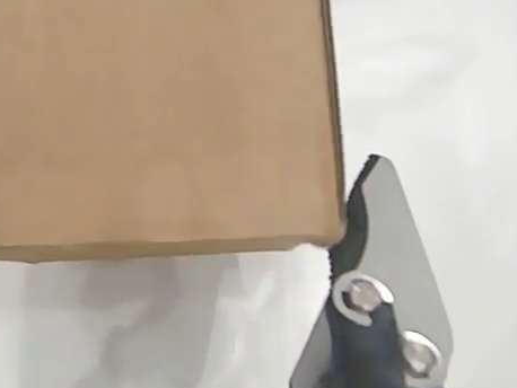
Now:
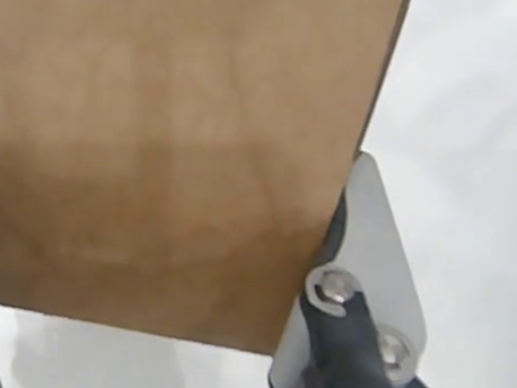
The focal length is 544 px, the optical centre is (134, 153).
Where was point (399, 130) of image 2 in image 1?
[407, 165]
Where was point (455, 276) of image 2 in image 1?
[479, 310]
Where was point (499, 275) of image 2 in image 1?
out of view
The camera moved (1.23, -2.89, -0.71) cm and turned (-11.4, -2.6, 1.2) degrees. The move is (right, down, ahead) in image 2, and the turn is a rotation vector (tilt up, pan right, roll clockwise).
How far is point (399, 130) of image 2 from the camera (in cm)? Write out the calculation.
Match in image 1: (407, 165)
Lens distortion: small
With the camera's turn undone = (407, 165) rotated by (11.4, 2.6, -1.2) degrees = (443, 48)
Parallax in y = 48 - 130 = -82 px
Pixels from centre = 48 - 153 = -105 px
Depth = (focal length * move down - pixels from centre * move ahead) / parallax = (544 * (-2.89) - (-105) * (-0.71)) / (-82) = (-1572.16 - 74.55) / (-82) = -1646.71 / (-82) = 20.1 cm
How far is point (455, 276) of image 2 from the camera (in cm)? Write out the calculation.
Match in image 1: (479, 310)
Lens distortion: too large to triangulate
Depth: about 18.8 cm
